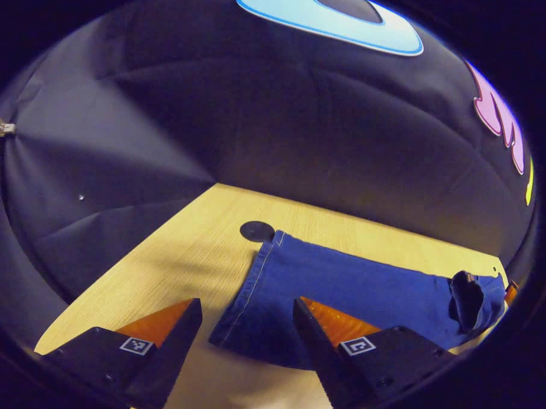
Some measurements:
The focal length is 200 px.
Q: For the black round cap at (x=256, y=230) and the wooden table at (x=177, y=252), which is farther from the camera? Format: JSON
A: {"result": "black round cap"}
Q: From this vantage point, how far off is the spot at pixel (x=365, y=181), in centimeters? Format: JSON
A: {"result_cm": 31.6}
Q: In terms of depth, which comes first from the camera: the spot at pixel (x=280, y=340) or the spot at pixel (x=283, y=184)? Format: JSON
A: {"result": "spot at pixel (x=280, y=340)"}
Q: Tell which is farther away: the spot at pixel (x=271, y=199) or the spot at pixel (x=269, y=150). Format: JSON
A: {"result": "spot at pixel (x=271, y=199)"}
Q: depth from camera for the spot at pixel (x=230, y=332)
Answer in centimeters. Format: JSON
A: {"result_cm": 13.9}
